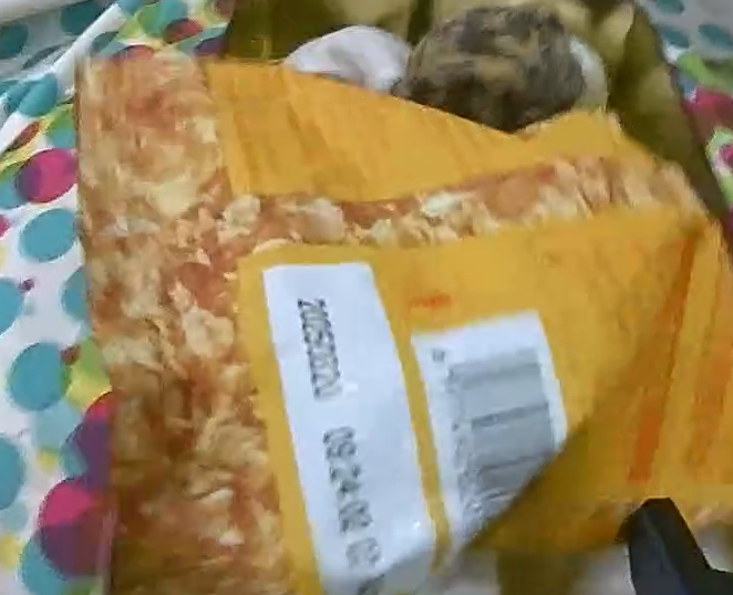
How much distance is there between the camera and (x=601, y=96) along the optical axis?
248mm

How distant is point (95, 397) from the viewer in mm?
196

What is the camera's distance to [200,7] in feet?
0.991

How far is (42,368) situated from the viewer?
0.660 ft

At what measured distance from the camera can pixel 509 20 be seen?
0.195 metres

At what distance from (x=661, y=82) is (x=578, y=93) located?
47 mm

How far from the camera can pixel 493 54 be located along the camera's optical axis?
7.43 inches

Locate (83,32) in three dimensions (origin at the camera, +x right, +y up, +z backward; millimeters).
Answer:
(-158, 143, -329)

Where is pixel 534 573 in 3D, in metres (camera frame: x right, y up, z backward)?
(0.043, -0.074, -0.168)

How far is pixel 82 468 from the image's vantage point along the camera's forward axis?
0.184 metres

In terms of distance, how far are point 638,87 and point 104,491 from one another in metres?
0.231

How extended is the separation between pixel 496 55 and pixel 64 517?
0.600 ft

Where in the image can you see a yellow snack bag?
(416,329)

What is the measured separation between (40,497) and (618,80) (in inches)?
10.16

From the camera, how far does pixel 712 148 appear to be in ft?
0.893
